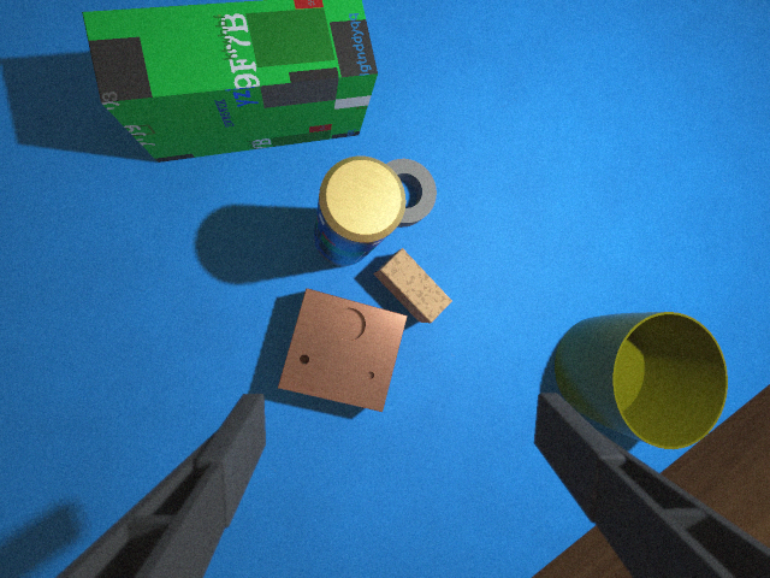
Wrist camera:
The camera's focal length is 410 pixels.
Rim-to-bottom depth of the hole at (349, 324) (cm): 0.5
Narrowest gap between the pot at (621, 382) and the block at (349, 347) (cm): 16.4
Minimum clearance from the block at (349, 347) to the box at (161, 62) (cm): 13.2
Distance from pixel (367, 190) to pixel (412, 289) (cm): 12.3
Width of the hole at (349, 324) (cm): 2.7
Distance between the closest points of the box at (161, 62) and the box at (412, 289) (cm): 11.5
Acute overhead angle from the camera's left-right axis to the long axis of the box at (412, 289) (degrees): 45
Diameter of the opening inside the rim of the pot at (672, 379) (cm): 10.7
